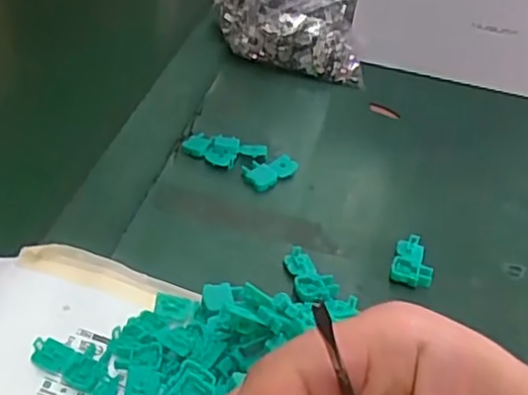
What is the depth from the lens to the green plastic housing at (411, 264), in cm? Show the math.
Edge pixels: (413, 234), (413, 288)
Physical span across the line of sight: about 3.7 cm
Span in the image = 288 - 234 = 54 px
Focal length: about 650 px
Depth = focal length * physical span / span in the image = 650 * 3.7 / 54 = 44.5 cm
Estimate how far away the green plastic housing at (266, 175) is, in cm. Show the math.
Edge pixels: (246, 182), (292, 158)
Physical span across the line of sight: about 4.0 cm
Span in the image = sqrt((292 - 246)^2 + (182 - 158)^2) = 52 px
Depth = focal length * physical span / span in the image = 650 * 4.0 / 52 = 50.0 cm
